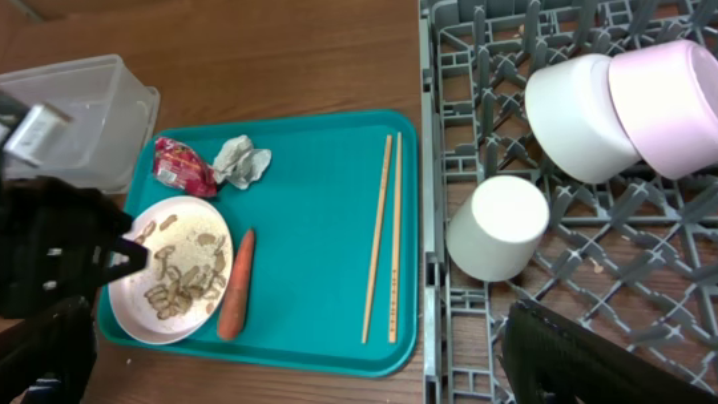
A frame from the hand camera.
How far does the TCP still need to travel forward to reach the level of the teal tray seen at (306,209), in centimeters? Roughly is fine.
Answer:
39cm along the approach axis.
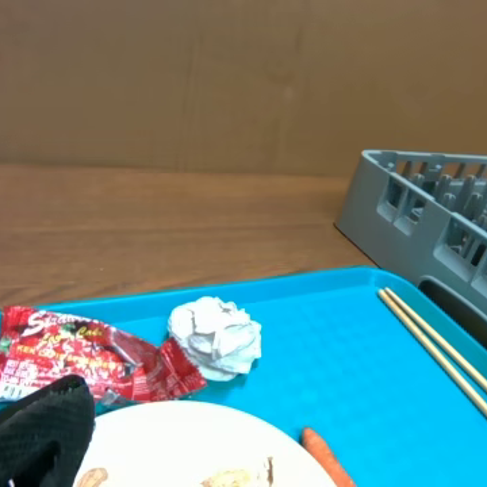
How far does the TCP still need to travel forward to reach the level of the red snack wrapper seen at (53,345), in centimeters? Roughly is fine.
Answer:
15cm along the approach axis.
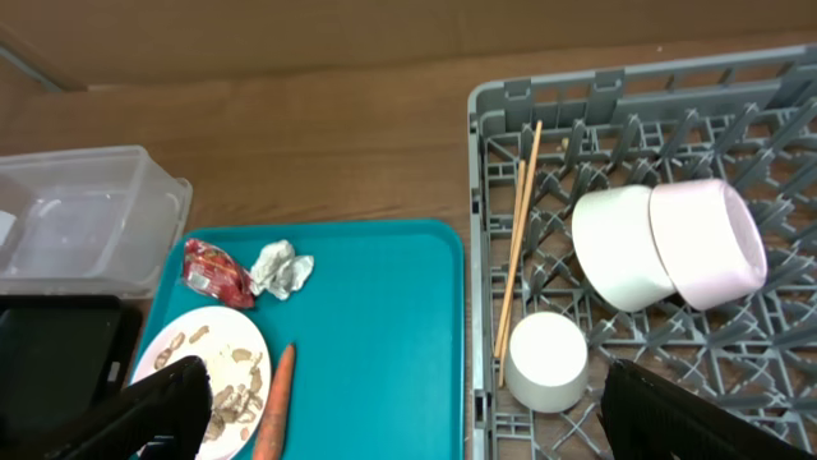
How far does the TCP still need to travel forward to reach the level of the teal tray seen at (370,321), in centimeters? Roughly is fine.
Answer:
32cm along the approach axis.
